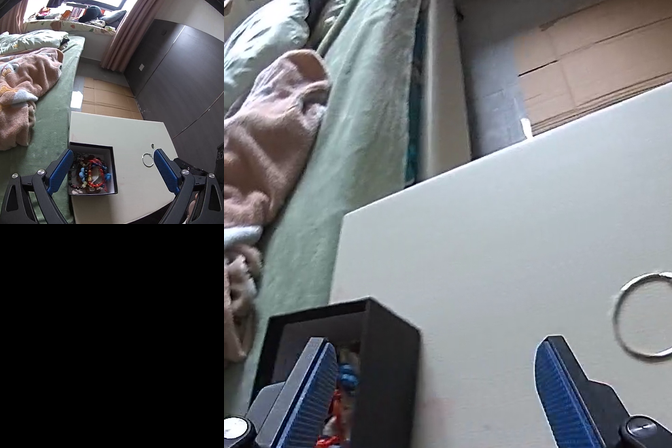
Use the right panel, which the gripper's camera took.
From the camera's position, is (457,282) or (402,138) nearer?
(457,282)

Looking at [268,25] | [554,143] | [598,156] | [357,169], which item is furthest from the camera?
[268,25]

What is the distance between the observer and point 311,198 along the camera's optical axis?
475mm

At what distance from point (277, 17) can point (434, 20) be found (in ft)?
1.455

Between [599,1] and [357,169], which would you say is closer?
[357,169]

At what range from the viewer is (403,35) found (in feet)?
2.653

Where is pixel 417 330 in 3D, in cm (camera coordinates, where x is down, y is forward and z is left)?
(7.5, 28.8, 2.1)

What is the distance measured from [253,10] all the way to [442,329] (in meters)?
1.858

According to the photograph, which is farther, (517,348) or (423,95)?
(423,95)

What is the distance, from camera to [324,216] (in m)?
0.441

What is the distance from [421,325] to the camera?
0.967 feet

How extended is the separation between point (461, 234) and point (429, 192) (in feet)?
0.207

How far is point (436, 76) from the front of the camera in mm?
896

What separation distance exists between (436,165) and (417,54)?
0.344 meters

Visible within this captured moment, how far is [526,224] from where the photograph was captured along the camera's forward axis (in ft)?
0.970

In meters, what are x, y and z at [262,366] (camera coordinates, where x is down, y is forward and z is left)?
(0.104, 0.272, 0.135)

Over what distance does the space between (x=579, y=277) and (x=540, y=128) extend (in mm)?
803

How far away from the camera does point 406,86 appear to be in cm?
71.9

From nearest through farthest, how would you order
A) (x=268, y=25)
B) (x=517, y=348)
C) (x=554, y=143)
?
1. (x=517, y=348)
2. (x=554, y=143)
3. (x=268, y=25)

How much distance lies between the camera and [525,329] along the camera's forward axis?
0.827 feet

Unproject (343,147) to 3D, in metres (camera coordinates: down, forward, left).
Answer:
(-0.097, 0.516, 0.131)

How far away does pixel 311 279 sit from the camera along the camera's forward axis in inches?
15.48

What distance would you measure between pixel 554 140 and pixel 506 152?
0.042 meters
